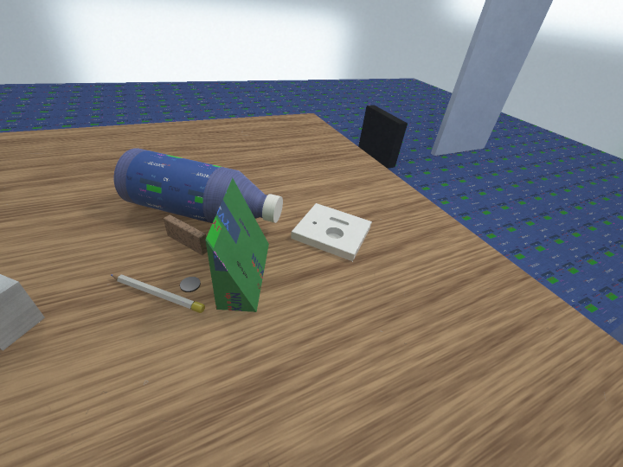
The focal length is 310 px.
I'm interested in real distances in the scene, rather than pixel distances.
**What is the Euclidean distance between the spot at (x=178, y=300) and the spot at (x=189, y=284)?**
about 0.023 metres

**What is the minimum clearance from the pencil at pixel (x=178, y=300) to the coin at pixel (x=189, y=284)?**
about 0.008 metres

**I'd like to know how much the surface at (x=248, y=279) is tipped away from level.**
about 66 deg

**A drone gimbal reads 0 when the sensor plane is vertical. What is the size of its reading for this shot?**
about 39 deg

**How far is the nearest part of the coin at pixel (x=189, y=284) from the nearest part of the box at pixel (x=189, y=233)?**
about 0.031 metres

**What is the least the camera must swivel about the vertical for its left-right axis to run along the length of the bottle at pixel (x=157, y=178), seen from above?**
about 15 deg

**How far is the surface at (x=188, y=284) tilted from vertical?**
about 90 deg

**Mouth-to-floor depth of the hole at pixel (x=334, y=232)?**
about 0.010 metres

